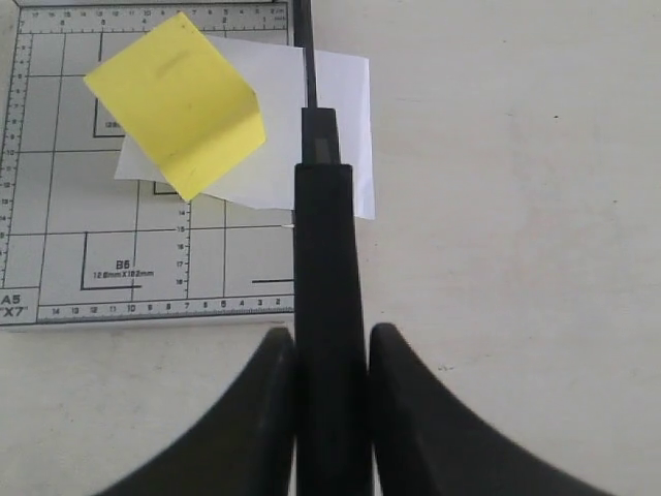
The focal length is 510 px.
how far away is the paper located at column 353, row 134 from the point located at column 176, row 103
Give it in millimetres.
137 mm
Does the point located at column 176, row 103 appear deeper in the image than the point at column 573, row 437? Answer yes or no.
no
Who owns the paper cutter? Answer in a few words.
Can't tell from the photo.
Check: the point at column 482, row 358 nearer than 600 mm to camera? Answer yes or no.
yes
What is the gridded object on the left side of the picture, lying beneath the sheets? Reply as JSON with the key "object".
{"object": "paper cutter board"}
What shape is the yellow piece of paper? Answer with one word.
Square
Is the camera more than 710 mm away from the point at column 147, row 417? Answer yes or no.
no
